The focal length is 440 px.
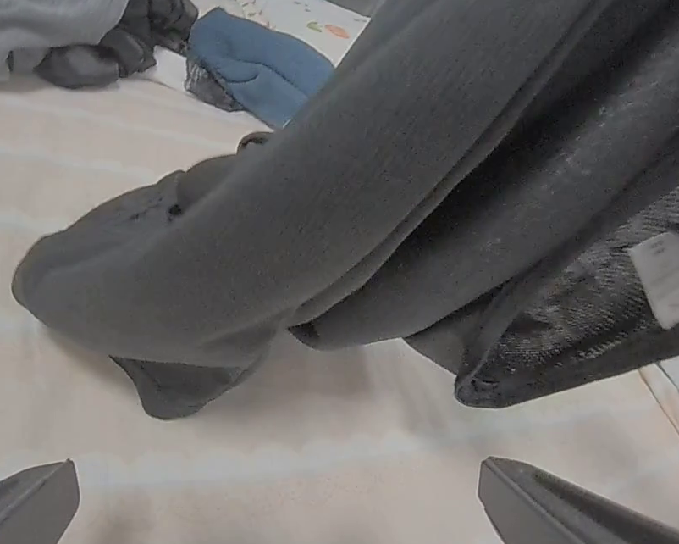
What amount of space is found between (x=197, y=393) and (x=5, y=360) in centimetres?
9.1

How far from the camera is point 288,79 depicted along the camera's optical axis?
45.2 centimetres

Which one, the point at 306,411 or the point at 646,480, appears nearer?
the point at 306,411

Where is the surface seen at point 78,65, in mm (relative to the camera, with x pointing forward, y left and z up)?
(337, 238, 193)

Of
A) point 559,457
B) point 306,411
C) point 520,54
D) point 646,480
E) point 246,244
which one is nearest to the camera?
point 520,54

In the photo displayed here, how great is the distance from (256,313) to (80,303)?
0.07 meters

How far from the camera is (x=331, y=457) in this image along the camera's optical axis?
223mm

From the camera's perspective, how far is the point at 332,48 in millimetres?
704

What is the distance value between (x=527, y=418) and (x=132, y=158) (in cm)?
38.4

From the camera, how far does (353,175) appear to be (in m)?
0.09

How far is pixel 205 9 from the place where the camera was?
811mm

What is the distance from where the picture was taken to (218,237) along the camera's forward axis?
0.11 meters

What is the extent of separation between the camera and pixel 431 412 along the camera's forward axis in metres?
0.29

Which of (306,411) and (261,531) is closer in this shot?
(261,531)

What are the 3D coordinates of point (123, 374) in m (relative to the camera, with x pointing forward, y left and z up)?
(0.192, 0.103, -0.050)

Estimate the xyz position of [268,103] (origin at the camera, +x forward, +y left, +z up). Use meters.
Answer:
(0.472, 0.077, 0.191)

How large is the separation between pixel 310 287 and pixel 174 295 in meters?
0.04

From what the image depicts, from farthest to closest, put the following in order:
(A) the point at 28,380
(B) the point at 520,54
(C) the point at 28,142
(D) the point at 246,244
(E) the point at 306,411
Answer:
1. (C) the point at 28,142
2. (E) the point at 306,411
3. (A) the point at 28,380
4. (D) the point at 246,244
5. (B) the point at 520,54

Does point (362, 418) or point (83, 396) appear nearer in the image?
point (83, 396)

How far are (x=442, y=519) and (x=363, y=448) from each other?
0.06 meters

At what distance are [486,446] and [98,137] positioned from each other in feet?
1.24

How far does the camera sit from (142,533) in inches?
5.78

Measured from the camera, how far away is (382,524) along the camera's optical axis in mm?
208
